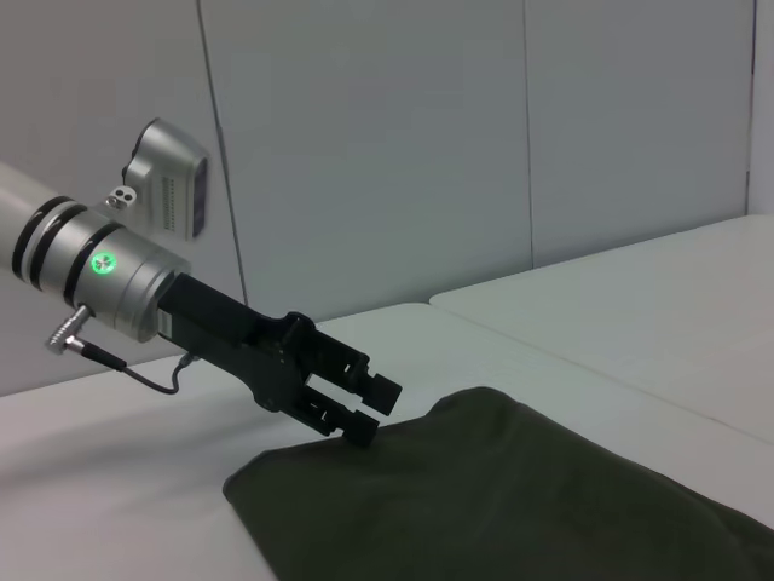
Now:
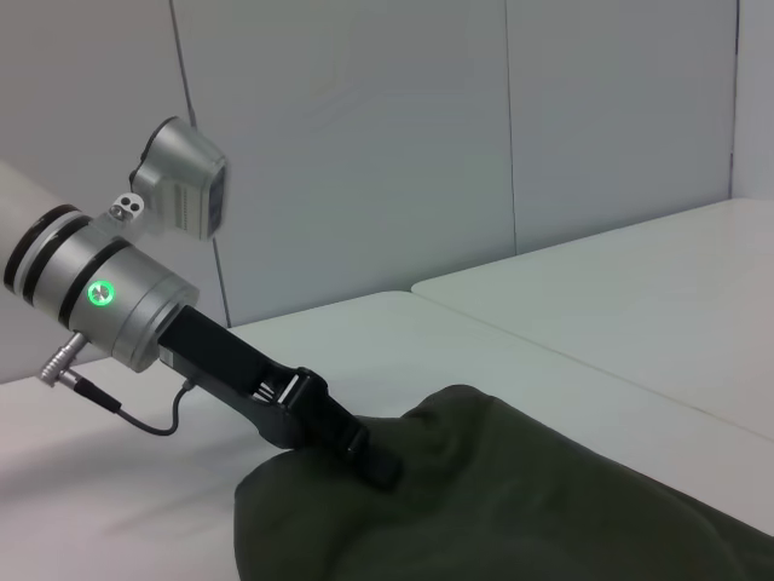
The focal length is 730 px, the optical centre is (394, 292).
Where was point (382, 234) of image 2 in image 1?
[401, 246]
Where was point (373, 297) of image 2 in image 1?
[391, 308]
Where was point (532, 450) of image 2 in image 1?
[548, 451]
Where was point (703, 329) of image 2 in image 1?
[717, 339]
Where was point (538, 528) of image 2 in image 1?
[554, 521]
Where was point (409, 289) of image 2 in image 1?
[427, 301]
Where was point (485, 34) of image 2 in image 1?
[502, 53]
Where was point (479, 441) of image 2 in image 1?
[496, 441]
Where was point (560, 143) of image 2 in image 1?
[576, 159]
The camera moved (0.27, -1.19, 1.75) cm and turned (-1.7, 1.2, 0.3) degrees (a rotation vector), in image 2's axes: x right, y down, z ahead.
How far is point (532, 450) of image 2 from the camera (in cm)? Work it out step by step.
Match in image 1: (548, 451)
Lens distortion: small
With the camera's turn undone = (548, 451) rotated by (1.7, -1.2, -0.3) degrees = (532, 427)
Parallax in y = 427 - 450 = -23 px
Pixels from centre = 427 - 292 = 135 px
Depth = (focal length * move down - pixels from centre * move ahead) / parallax = (730 * (-1.19) - 135 * 1.75) / (-23) = (-868.7 - 236.25) / (-23) = -1104.95 / (-23) = 48.0 cm
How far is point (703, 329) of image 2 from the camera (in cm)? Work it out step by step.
Match in image 1: (717, 339)
Lens distortion: small
With the camera's turn undone = (717, 339) rotated by (1.7, -1.2, -0.3) degrees = (699, 315)
Parallax in y = 315 - 329 = -14 px
Pixels from centre = 315 - 292 = 23 px
Depth = (focal length * move down - pixels from centre * move ahead) / parallax = (730 * (-1.19) - 23 * 1.75) / (-14) = (-868.7 - 40.25) / (-14) = -908.95 / (-14) = 64.9 cm
